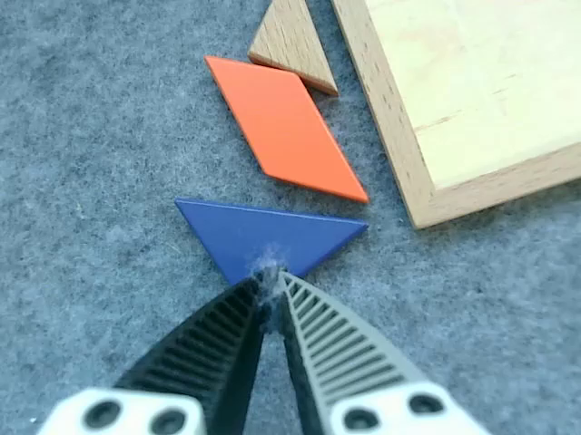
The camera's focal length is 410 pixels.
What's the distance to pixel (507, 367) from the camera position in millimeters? The depth at pixel (507, 367) is 123 mm.
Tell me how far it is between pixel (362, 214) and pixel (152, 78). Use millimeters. The 3D distance between pixel (362, 214) and pixel (152, 78) comes to 94 mm.
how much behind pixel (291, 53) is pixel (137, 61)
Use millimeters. Measured from the camera, pixel (137, 61) sits behind pixel (291, 53) by 22 mm.
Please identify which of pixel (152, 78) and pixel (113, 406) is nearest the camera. Of pixel (152, 78) and pixel (113, 406), nearest the camera position is pixel (113, 406).
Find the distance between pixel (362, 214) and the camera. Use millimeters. The depth at pixel (362, 214) is 137 mm.
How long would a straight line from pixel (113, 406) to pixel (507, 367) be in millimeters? Pixel (507, 367) lies at a distance from pixel (113, 406) of about 110 mm.
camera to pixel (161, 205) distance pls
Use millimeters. From the lens, pixel (161, 205) is about 152 mm away.
